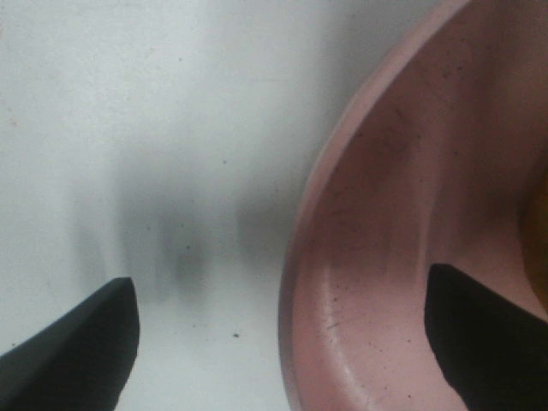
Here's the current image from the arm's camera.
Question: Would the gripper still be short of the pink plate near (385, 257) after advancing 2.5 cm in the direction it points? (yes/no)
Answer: no

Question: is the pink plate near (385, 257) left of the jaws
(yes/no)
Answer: no

